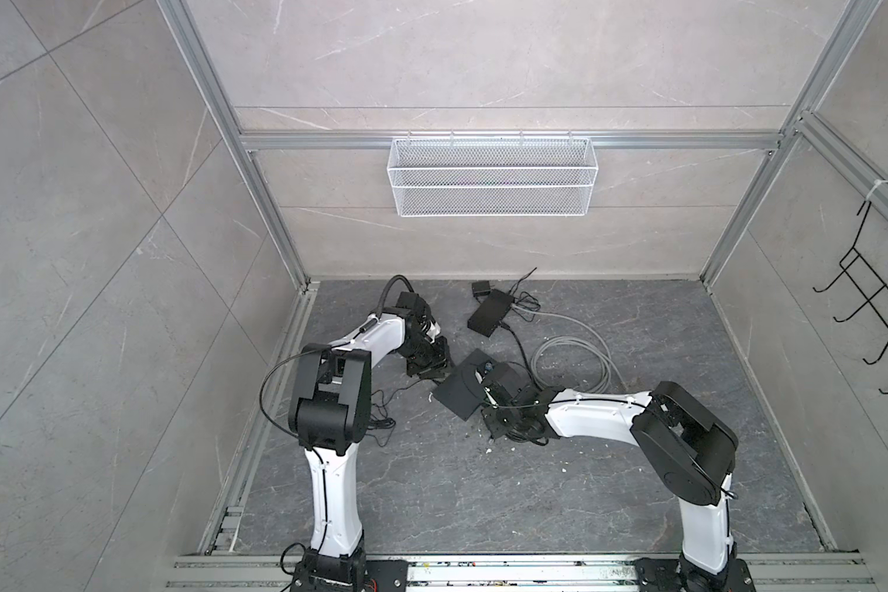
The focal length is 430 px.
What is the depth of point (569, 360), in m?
1.054
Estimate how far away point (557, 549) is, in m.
0.788
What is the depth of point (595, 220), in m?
1.123
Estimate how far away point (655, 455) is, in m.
0.514
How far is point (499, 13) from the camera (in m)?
0.766
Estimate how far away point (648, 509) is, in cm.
83.4
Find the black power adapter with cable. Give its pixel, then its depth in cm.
(480, 288), 120.0 cm
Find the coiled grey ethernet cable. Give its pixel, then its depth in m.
(606, 358), 1.044 m
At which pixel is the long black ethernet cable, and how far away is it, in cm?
(501, 322), 112.2 cm
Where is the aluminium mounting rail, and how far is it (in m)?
(194, 584), 0.757 m
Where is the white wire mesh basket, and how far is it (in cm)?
(422, 184), 95.9 cm
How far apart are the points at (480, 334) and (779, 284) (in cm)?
72.1
